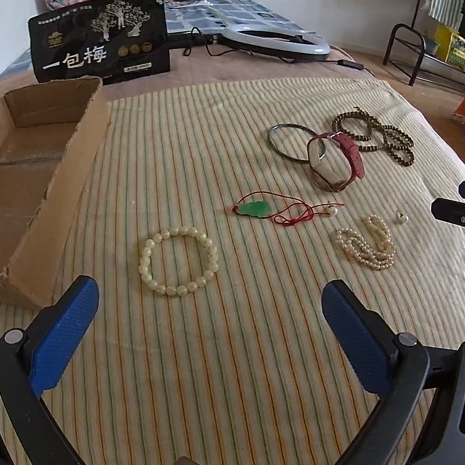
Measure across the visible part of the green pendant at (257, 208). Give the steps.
True span ≈ 3.1 cm
Edges: (237, 210), (271, 208)
Span in pixels = √((271 − 237)² + (210 − 208)²) = 34 px
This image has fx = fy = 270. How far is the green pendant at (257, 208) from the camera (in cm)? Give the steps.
Distance = focal length × true span / span in pixels = 270 × 3.1 / 34 = 24.6 cm
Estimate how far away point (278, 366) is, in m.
0.15
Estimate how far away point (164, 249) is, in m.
0.21
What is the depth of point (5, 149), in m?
0.28
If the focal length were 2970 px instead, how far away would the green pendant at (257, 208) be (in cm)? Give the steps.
Distance = focal length × true span / span in pixels = 2970 × 3.1 / 34 = 270.8 cm
